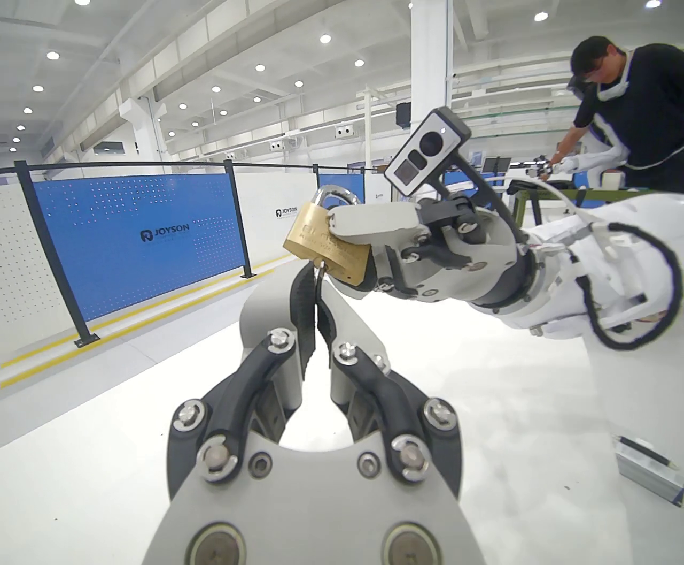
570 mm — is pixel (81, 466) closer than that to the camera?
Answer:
Yes.
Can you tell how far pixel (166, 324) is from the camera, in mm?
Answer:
1812
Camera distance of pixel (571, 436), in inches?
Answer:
10.2
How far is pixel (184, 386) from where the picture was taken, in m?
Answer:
0.373
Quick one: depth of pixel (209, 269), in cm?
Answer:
237.8
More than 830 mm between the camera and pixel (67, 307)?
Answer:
Yes.
